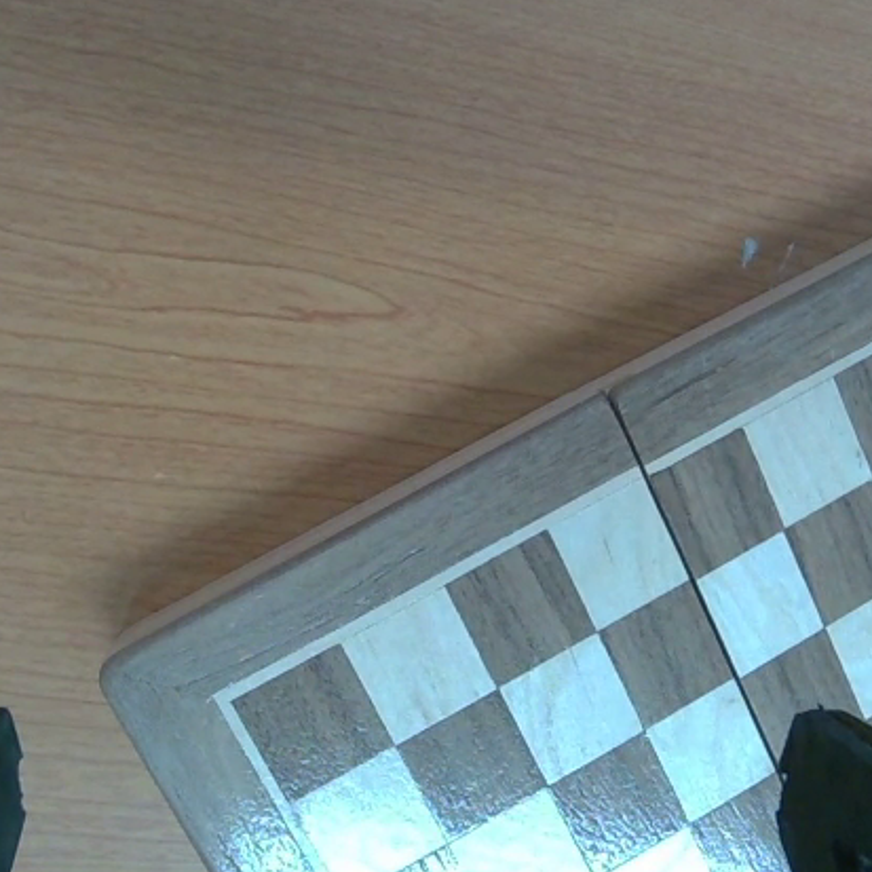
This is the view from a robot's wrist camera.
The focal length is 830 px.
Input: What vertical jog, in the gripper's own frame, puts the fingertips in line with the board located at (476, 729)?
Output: 7.8 cm down
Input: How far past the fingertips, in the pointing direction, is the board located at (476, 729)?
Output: 9.0 cm
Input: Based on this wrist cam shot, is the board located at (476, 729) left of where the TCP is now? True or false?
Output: false
